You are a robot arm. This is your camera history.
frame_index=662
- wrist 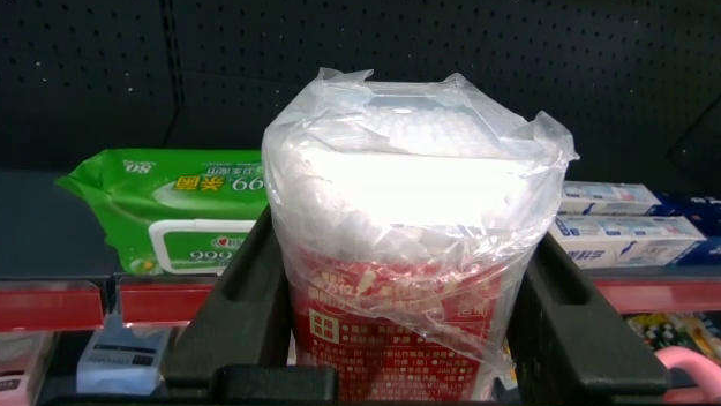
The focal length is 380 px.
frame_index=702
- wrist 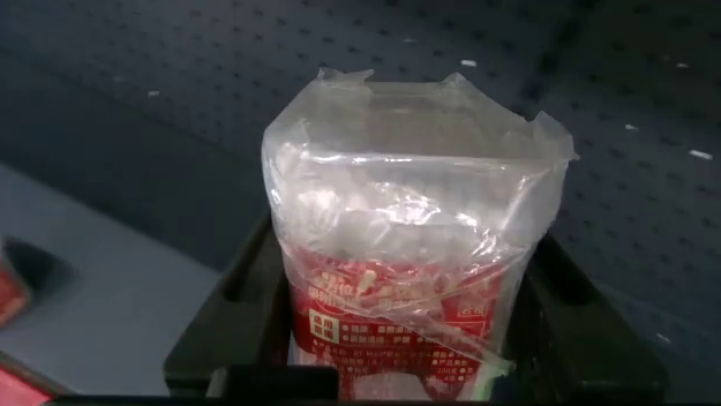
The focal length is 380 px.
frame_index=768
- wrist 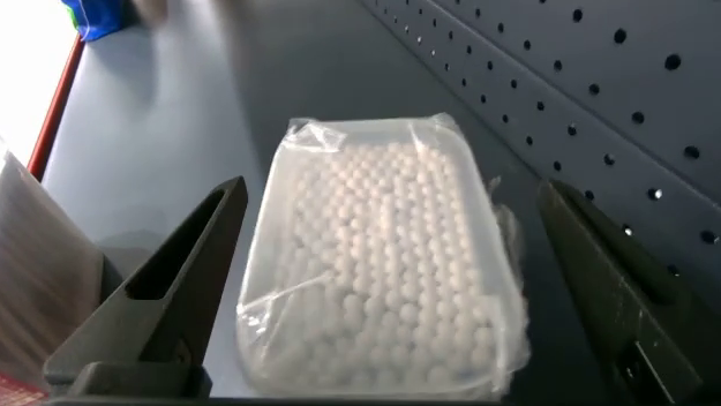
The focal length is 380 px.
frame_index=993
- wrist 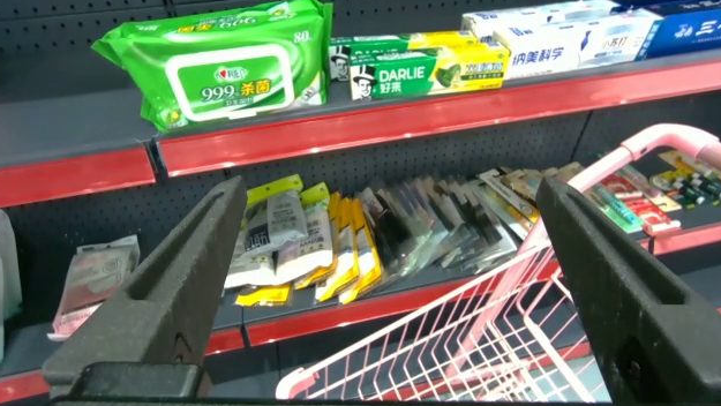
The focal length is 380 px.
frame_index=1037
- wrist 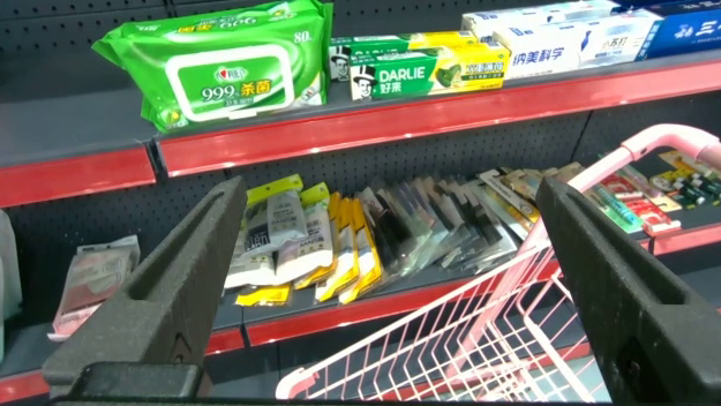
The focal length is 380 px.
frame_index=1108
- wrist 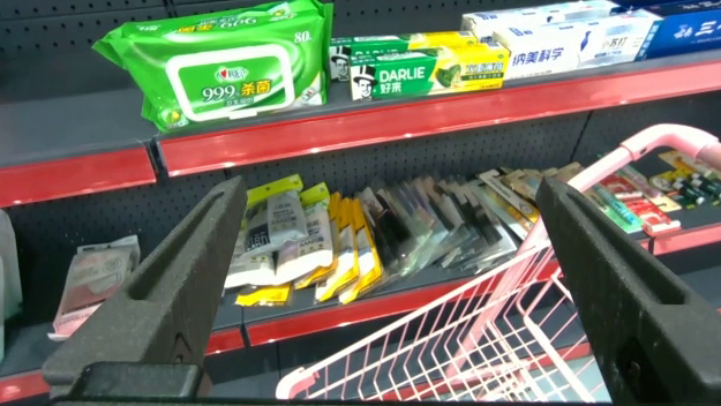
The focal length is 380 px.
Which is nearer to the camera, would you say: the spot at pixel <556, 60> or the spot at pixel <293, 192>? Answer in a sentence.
Of the spot at pixel <556, 60> and the spot at pixel <293, 192>, the camera is closer to the spot at pixel <556, 60>.
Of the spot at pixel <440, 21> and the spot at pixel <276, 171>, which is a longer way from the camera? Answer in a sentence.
As for the spot at pixel <440, 21> and the spot at pixel <276, 171>, the farther away is the spot at pixel <276, 171>.
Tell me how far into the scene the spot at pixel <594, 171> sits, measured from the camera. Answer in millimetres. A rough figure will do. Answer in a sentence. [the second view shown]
From where the picture was taken, the spot at pixel <594, 171> is about 317 mm away.
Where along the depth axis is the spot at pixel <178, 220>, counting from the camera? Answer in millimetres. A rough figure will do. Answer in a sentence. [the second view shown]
Seen from the camera, the spot at pixel <178, 220> lies at a depth of 385 mm.
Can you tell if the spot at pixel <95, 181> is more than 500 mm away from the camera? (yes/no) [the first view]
no
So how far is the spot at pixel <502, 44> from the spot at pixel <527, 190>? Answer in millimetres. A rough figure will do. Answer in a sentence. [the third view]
The spot at pixel <502, 44> and the spot at pixel <527, 190> sit about 89 mm from each other.
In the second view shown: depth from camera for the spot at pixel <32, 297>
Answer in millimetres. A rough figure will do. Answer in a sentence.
The distance from the camera to the spot at pixel <32, 297> is 311 mm.
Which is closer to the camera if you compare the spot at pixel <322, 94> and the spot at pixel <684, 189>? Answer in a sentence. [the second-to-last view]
Of the spot at pixel <322, 94> and the spot at pixel <684, 189>, the shallower in depth is the spot at pixel <322, 94>.
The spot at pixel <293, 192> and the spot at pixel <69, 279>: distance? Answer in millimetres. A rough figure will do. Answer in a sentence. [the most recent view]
The segment joining the spot at pixel <293, 192> and the spot at pixel <69, 279> has a length of 465 mm.
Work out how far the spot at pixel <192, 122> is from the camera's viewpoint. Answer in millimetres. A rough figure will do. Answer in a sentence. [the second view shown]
In camera coordinates, the spot at pixel <192, 122> has a depth of 487 mm.
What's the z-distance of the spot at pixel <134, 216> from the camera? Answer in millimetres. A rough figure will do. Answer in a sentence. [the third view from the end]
The spot at pixel <134, 216> is at a depth of 831 mm.
